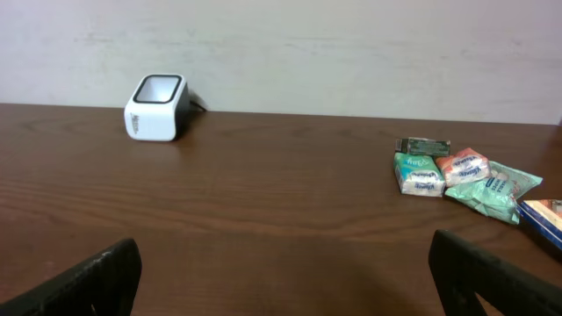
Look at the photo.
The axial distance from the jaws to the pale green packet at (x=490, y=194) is 22.7 cm.
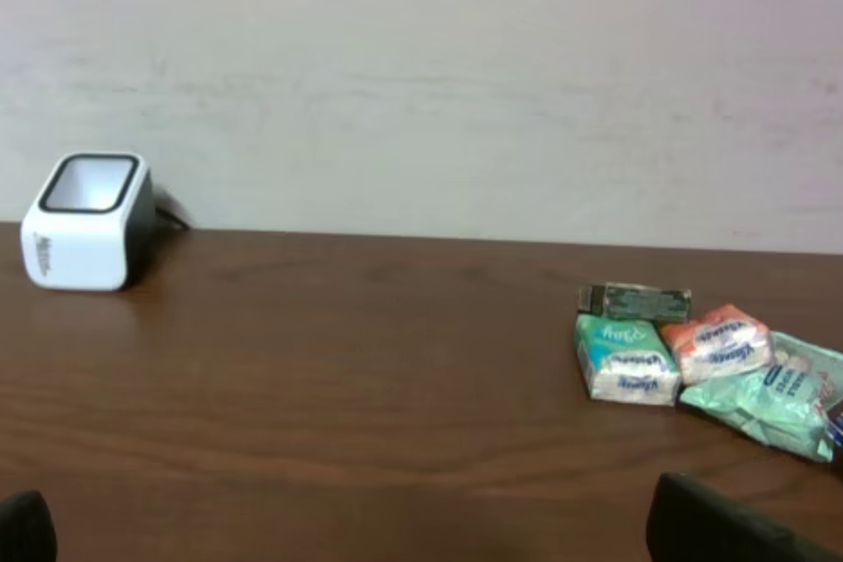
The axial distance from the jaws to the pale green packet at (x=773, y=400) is 22.7 cm.
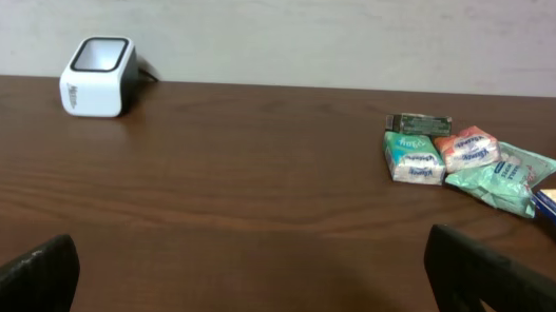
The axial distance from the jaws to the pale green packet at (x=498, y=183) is 22.5 cm.
